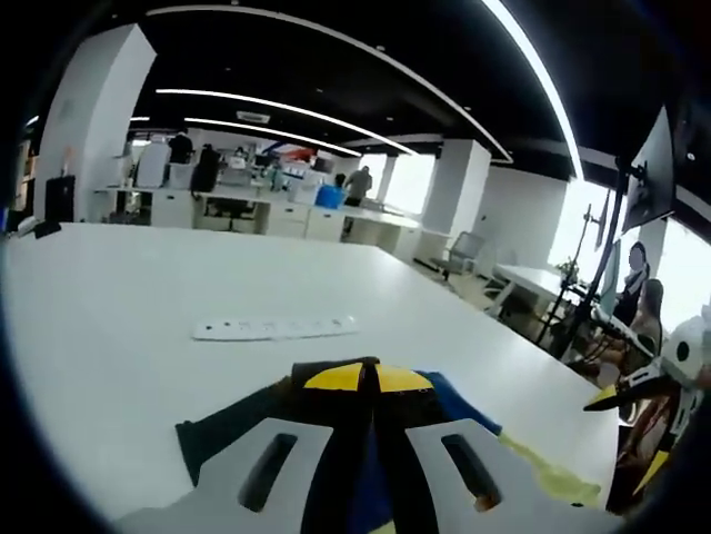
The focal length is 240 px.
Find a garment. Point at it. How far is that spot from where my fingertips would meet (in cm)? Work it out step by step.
Where the fingertips would meet: pixel (361, 356), depth ≈ 12.4 cm
Garment: pixel (359, 180), depth ≈ 432.4 cm
Ahead = object depth - fingertip depth = 432.4 - 12.4 = 420.0 cm
Right of the fingertips ≈ -12.0 cm
Down from the fingertips ≈ -167.4 cm
Straight-line distance = √(ahead² + right² + down²) = √(420.0² + (-12.0)² + (-167.4)²) = 452.3 cm
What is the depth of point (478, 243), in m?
3.049
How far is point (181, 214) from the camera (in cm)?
157.4
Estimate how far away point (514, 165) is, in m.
3.815
